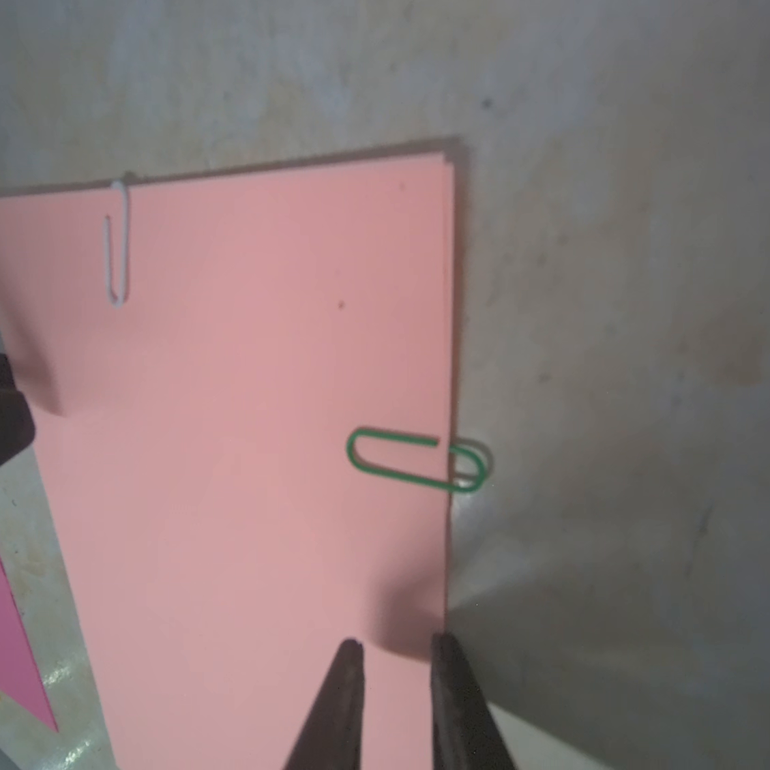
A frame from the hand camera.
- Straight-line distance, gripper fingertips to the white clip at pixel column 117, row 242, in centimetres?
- roughly 10 cm
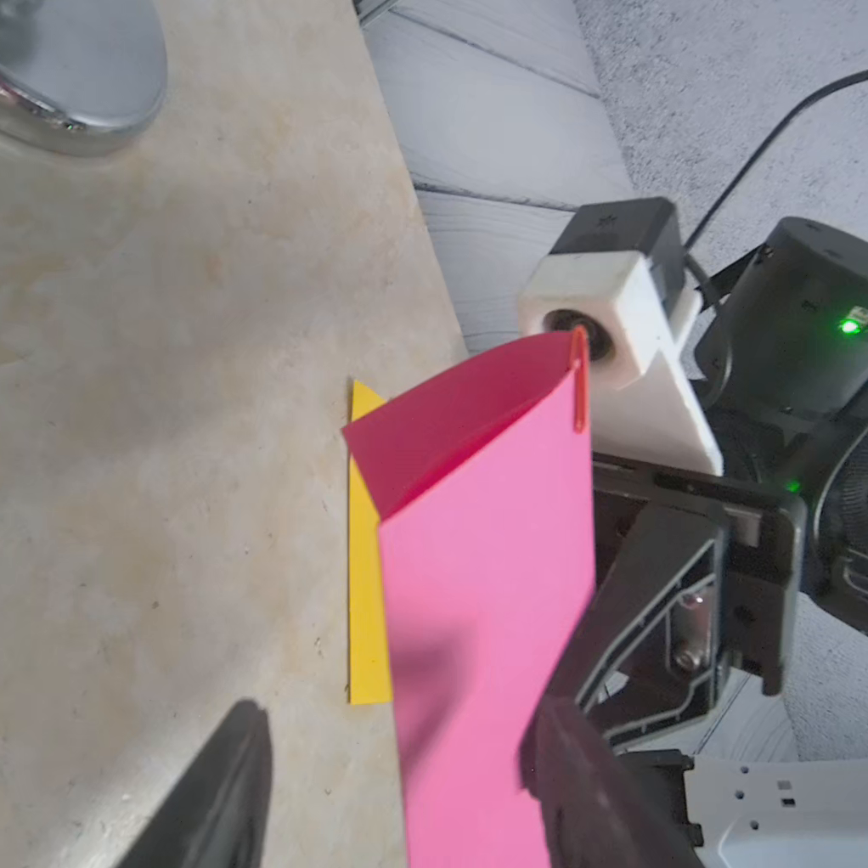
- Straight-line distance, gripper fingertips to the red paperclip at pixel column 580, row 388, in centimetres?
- roughly 7 cm
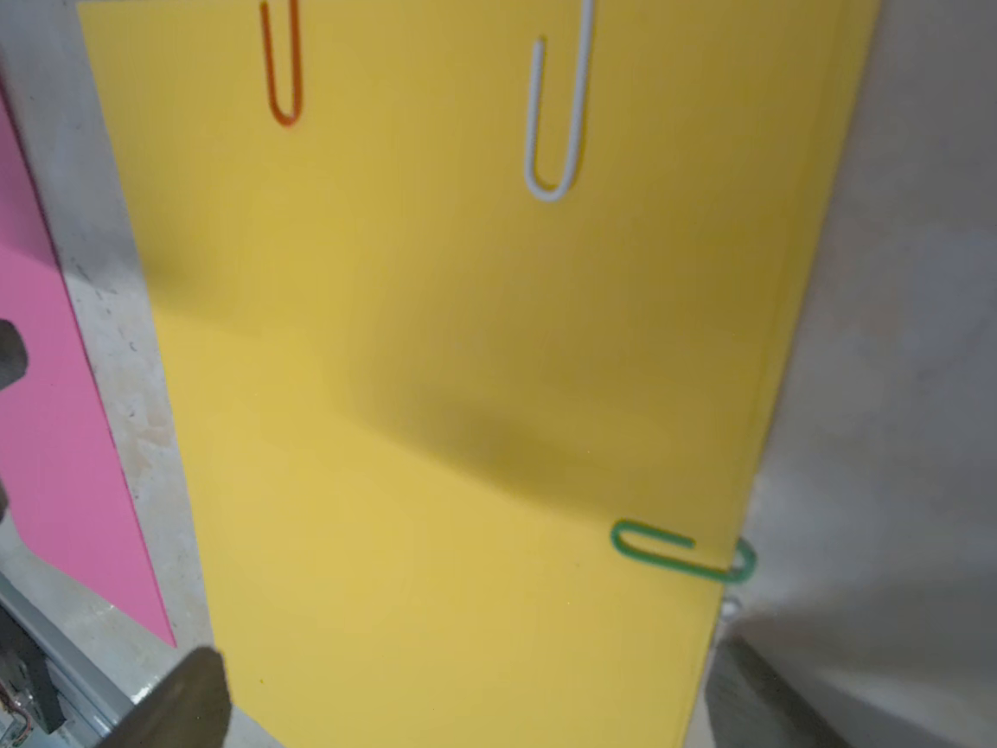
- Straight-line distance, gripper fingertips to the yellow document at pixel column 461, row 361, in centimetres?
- roughly 5 cm
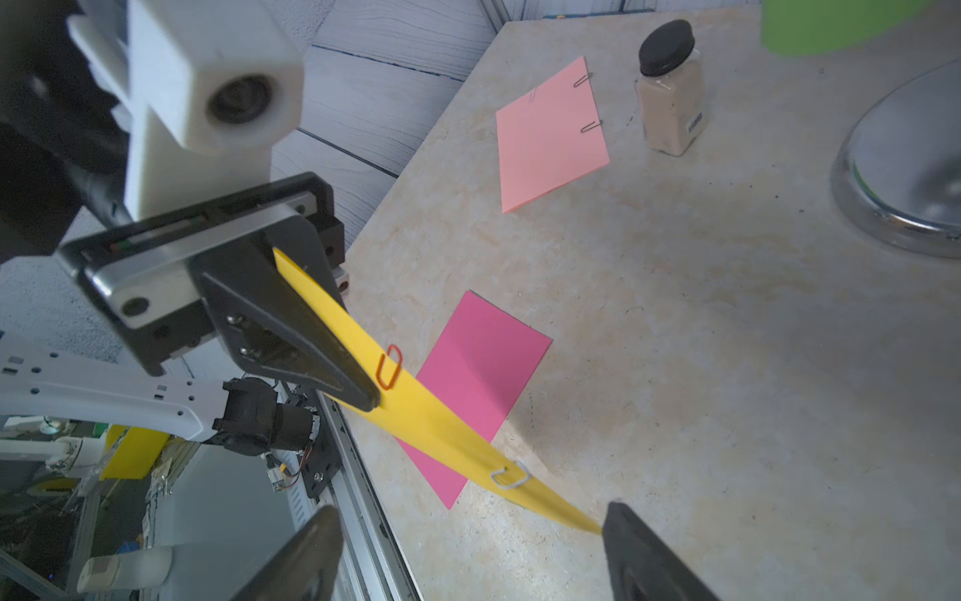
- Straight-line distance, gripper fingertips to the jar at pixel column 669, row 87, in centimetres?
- roughly 36 cm
